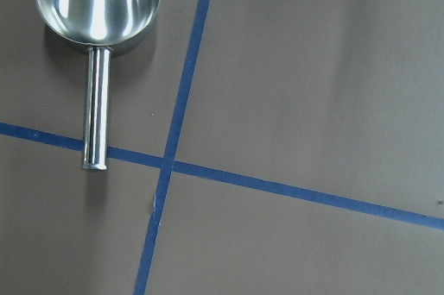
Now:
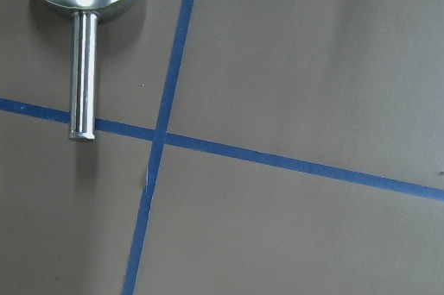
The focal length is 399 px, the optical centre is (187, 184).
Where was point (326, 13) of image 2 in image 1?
[330, 47]
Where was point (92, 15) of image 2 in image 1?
[106, 51]
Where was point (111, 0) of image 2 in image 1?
[123, 34]
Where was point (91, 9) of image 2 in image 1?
[106, 46]
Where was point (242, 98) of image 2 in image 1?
[247, 128]
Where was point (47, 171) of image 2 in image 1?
[58, 196]
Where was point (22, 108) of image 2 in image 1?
[35, 135]
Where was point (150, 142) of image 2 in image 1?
[158, 170]
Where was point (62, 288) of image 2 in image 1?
out of view
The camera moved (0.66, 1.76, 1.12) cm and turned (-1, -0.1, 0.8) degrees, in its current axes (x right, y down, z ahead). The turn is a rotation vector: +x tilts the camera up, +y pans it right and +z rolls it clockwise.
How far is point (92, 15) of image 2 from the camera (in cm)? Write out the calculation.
Match in image 1: (106, 51)
Lens distortion: small
Corrected for the turn = (106, 51) rotated by (1, 0.1, -0.8) degrees = (104, 44)
Parallax in y = 44 - 15 = 29 px
Pixels from centre = 44 - 184 = -140 px
Depth = (focal length × move down - pixels from centre × move ahead) / parallax = (399 × 1.76 - (-140) × 1.12) / 29 = (702.24 - (-156.8)) / 29 = 859.04 / 29 = 29.6 cm
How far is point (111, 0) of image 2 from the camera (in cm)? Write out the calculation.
Match in image 1: (123, 34)
Lens distortion: small
Corrected for the turn = (123, 34) rotated by (1, 0.1, -0.8) degrees = (121, 27)
Parallax in y = 27 - 0 = 27 px
Pixels from centre = 27 - 184 = -157 px
Depth = (focal length × move down - pixels from centre × move ahead) / parallax = (399 × 1.76 - (-157) × 1.12) / 27 = (702.24 - (-175.84)) / 27 = 878.08 / 27 = 32.5 cm
